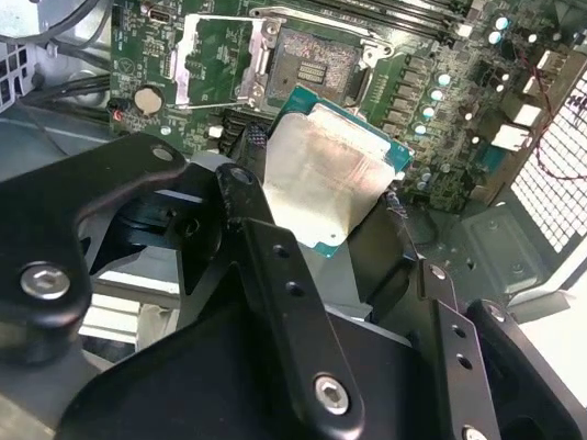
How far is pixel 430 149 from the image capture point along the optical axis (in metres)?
0.349

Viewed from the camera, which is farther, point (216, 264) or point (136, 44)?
point (136, 44)

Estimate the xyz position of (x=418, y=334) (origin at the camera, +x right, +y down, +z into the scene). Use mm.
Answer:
(27, 25, 95)

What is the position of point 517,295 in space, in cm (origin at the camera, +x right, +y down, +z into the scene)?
(13.3, 4.5, 26.1)

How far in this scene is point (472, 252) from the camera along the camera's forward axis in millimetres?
312

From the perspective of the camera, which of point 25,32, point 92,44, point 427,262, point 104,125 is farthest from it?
point 104,125

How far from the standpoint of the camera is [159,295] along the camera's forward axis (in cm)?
23.8

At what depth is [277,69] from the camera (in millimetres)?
307

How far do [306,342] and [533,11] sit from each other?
12.26 inches

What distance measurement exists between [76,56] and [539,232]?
0.354 metres

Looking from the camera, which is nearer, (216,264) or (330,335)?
(330,335)

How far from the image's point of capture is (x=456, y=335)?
0.299ft

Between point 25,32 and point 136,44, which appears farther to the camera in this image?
point 136,44

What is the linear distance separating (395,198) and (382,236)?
0.018m

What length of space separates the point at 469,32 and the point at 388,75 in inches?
2.33

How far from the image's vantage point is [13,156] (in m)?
0.296

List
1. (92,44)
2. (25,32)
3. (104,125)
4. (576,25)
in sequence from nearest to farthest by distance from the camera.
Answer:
1. (25,32)
2. (576,25)
3. (92,44)
4. (104,125)

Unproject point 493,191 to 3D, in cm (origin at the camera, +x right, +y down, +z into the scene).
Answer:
(15.7, -2.2, 34.2)

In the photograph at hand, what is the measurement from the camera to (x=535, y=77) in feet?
0.951

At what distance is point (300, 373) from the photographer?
0.062 metres

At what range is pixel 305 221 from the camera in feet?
0.502

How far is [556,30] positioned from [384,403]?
313 millimetres
